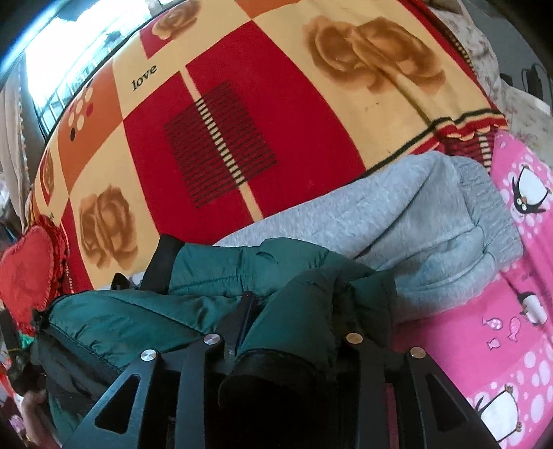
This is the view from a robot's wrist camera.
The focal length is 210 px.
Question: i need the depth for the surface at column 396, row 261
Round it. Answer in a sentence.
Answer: The distance between the lens and the surface at column 396, row 261 is 16 centimeters.

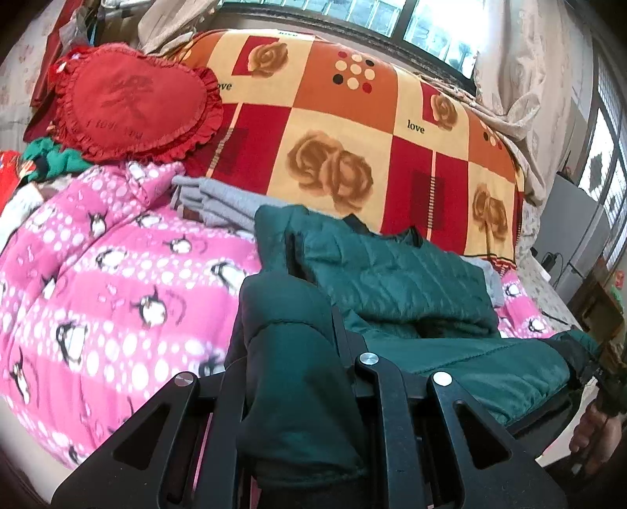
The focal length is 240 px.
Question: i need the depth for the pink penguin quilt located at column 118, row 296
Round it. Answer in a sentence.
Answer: The distance between the lens and the pink penguin quilt located at column 118, row 296 is 21 centimeters.

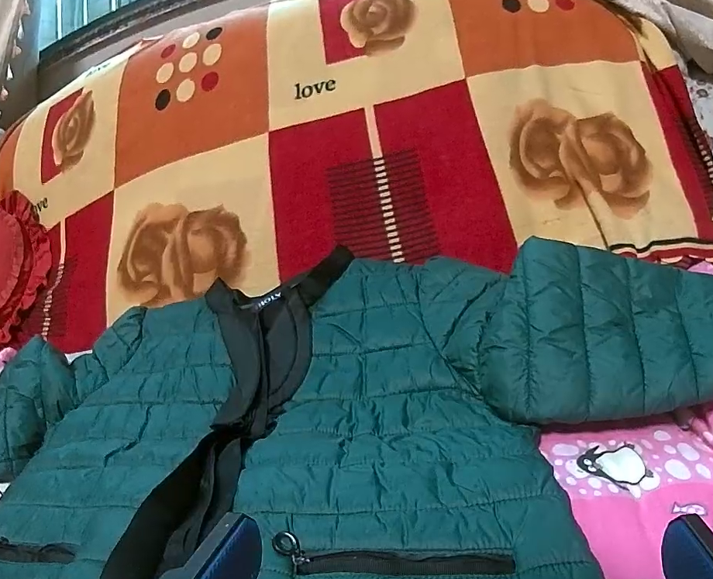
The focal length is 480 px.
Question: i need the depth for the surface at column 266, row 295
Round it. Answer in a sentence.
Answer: The distance between the lens and the surface at column 266, row 295 is 55 centimeters.

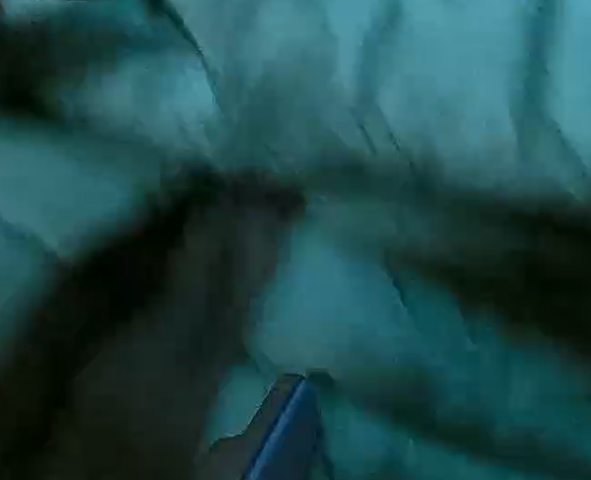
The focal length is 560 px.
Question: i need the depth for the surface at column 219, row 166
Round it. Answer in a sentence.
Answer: The distance between the lens and the surface at column 219, row 166 is 17 centimeters.

